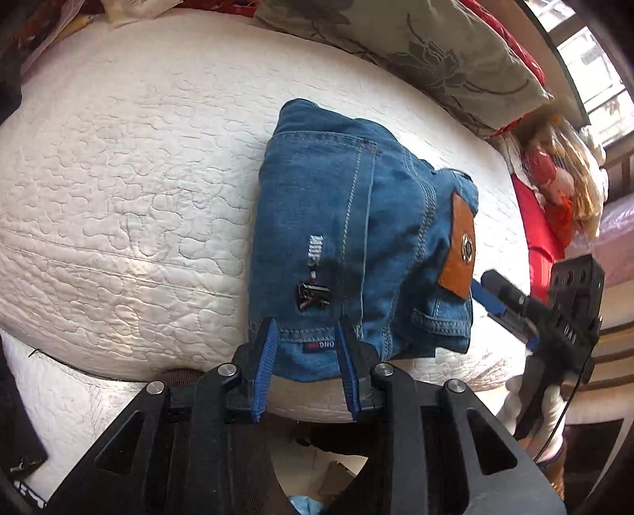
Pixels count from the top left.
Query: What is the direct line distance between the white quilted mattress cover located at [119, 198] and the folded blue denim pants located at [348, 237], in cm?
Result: 18.8 centimeters.
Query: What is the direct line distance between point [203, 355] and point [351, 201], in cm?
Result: 16.3 centimeters.
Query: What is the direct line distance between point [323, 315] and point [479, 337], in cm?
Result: 30.7 centimeters.
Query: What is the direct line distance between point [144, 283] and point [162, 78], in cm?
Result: 24.2 centimeters.
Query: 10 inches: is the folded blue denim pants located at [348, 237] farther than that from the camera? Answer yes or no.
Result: No.
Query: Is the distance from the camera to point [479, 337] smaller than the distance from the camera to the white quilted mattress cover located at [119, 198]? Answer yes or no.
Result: No.
